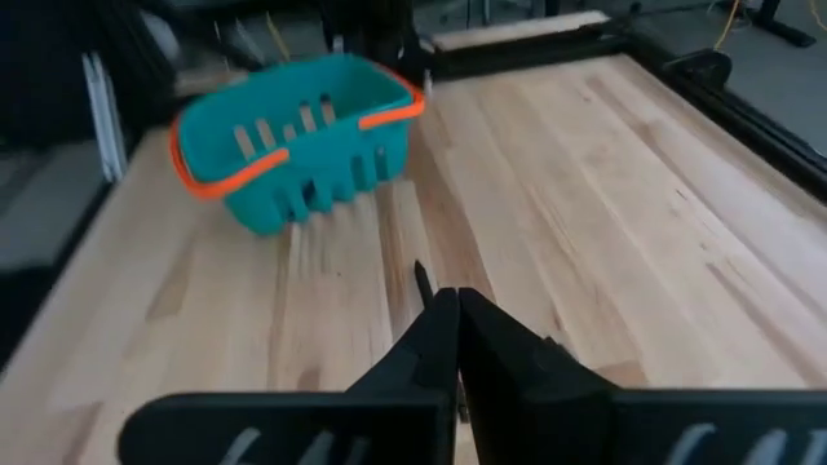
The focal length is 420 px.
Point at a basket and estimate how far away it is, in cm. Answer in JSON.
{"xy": [291, 141], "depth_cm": 34.7}
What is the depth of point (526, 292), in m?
0.348
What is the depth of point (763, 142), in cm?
44.1
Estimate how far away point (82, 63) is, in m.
0.534
